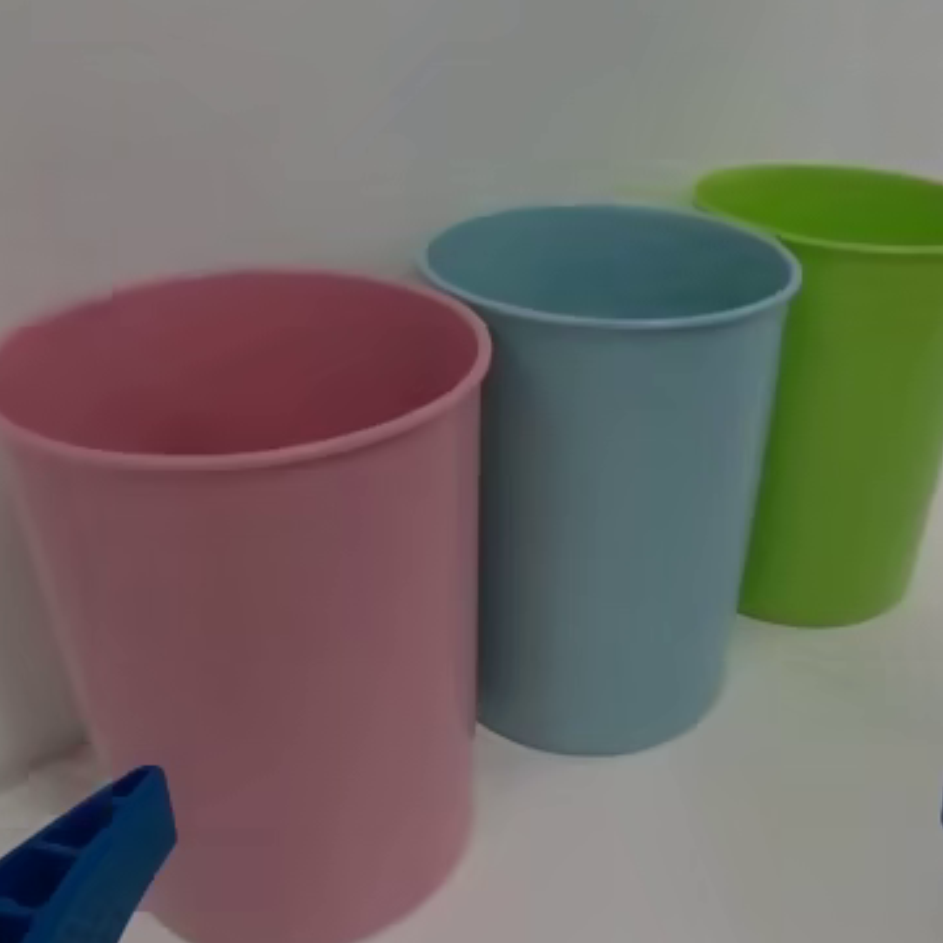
(1) I'm curious how wide the pink bin is. Reply in plain English.
Solution: The width across the pink bin works out to 14.4 centimetres.
(2) What's the end-to-end length of the pink bin? Reply in plain English.
Solution: The maximum extent of the pink bin is roughly 26.6 centimetres.
(3) If I'm looking through this camera, how far away is the pink bin? Reply in plain English.
Solution: Looking through the camera, the pink bin is about 31.4 centimetres away.
